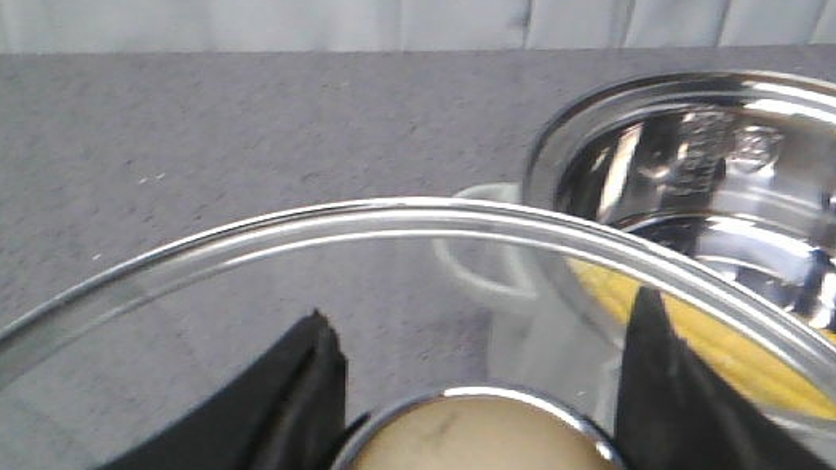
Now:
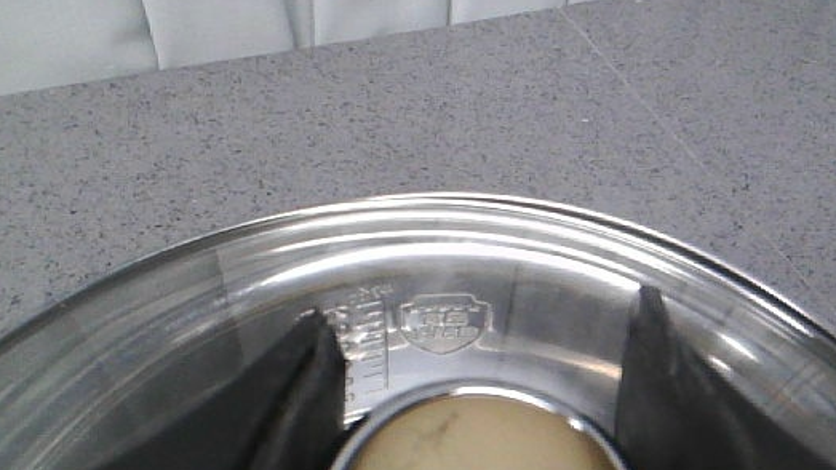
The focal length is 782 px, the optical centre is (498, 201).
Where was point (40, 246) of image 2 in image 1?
[470, 131]
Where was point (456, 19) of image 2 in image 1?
[723, 44]
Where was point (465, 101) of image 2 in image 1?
hidden
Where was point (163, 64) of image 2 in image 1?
[529, 47]
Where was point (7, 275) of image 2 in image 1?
[454, 141]
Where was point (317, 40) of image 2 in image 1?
[626, 45]
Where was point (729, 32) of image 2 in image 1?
out of view
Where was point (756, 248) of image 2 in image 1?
out of view
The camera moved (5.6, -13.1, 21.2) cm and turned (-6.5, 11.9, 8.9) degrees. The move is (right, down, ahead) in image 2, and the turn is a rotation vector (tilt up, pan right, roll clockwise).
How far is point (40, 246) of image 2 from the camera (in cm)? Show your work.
Same point in image 1: (470, 131)
Lens distortion: small
With the camera's turn undone = (470, 131) rotated by (6.5, -11.9, -8.9) degrees = (284, 55)
Parallax in x = 284 - 40 = 244 px
Pixels from centre = 284 - 498 = -214 px
Depth = (focal length * move right - pixels from centre * move ahead) / parallax = (782 * 5.6 - (-214) * 21.2) / 244 = (4379.2 - (-4536.8)) / 244 = 8916 / 244 = 36.5 cm
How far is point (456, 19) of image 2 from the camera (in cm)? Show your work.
Same point in image 1: (723, 44)
Lens distortion: small
With the camera's turn undone = (723, 44) rotated by (6.5, -11.9, -8.9) degrees = (526, -64)
Parallax in y = -64 - 19 = -83 px
Pixels from centre = -64 - 201 = -265 px
Depth = (focal length * move down - pixels from centre * move ahead) / parallax = (782 * (-13.1) - (-265) * 21.2) / (-83) = (-10244.2 - (-5618)) / (-83) = -4626.2 / (-83) = 55.7 cm
